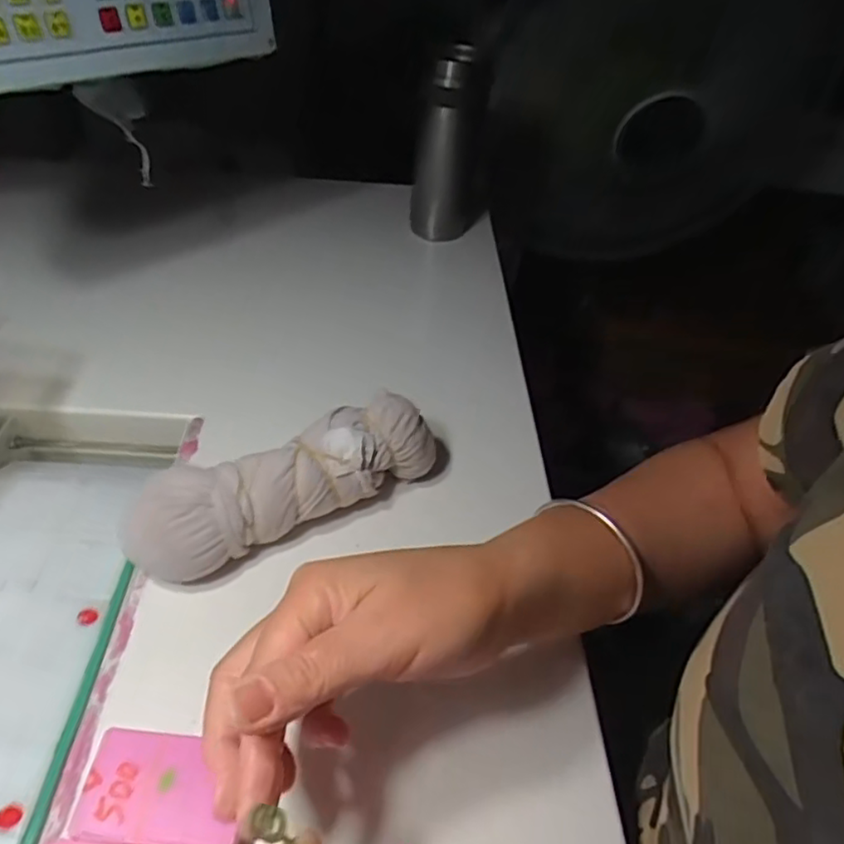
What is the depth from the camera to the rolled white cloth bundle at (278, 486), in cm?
38.5
